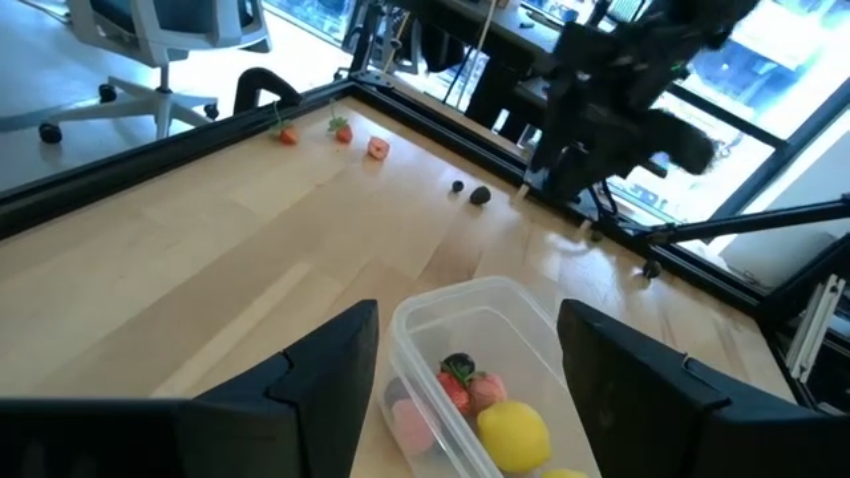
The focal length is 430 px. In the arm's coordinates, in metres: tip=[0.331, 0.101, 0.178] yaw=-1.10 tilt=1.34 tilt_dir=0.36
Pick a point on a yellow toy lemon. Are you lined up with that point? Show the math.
Yellow toy lemon: pixel (511, 426)
Where the gripper would land if it went straight down: below the image
Gap right in the image ≈ 0.113 m
Gap up in the image ≈ 0.085 m
Image right, in the arm's axes = (cos(yaw), sin(yaw)) = (cos(-1.10), sin(-1.10)) = (0.454, -0.891)
Image up, in the arm's axes = (-sin(yaw), cos(yaw)) = (0.891, 0.454)
Move = gap right × image right + gap up × image up = 0.113 × (0.454, -0.891) + 0.085 × (0.891, 0.454) = (0.127, -0.062) m
Goal = tip + move = (0.331, 0.101) + (0.127, -0.062) = (0.458, 0.039) m
Distance to move = √(0.127² + (-0.062)²) = 0.141 m
Lined up (within 0.02 m)? 0.141 ≥ 0.02, so no
